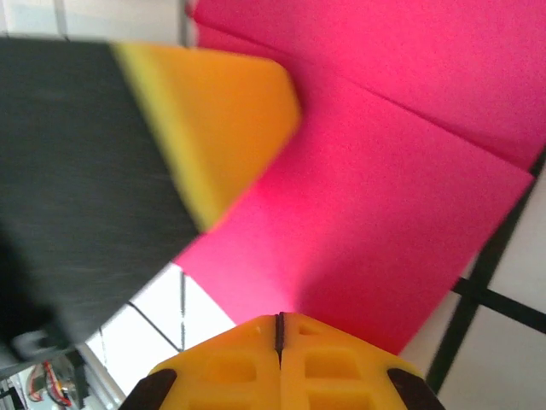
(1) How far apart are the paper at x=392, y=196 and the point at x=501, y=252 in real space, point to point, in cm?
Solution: 2.3 centimeters
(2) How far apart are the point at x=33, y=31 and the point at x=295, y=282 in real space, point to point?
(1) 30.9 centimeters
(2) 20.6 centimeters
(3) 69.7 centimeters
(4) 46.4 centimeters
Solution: 2
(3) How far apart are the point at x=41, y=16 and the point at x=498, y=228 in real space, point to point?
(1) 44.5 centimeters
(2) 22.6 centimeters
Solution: 2
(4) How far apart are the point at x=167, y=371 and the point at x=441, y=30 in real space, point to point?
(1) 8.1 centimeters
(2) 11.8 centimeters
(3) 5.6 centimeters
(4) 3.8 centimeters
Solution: 1
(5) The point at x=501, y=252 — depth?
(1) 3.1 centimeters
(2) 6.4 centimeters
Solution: 2
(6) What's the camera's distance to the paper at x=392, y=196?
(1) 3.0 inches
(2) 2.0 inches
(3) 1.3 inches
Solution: 1
